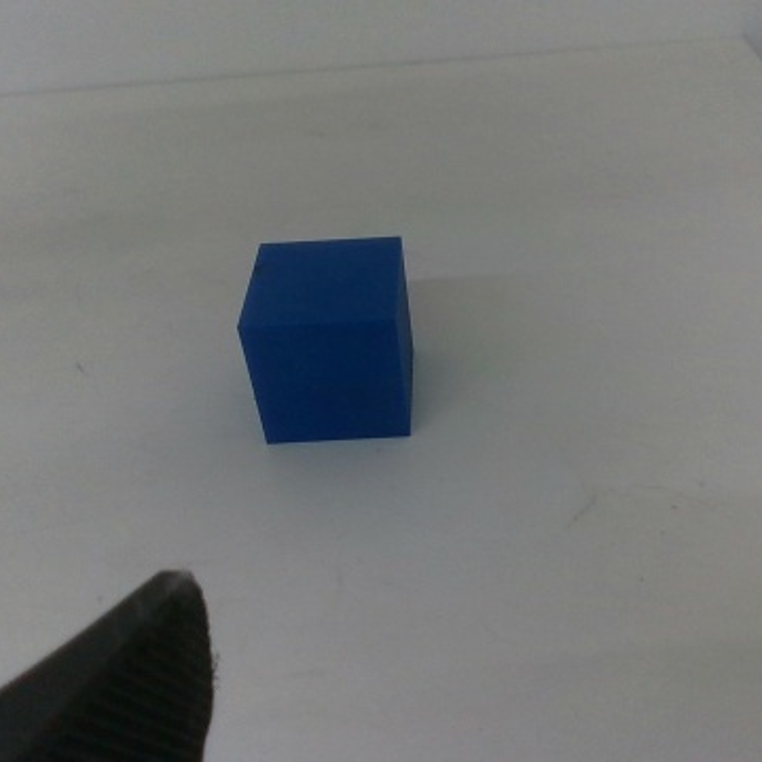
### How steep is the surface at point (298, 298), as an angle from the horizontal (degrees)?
1 degree

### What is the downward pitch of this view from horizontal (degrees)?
38 degrees

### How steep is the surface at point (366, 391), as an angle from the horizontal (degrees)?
87 degrees

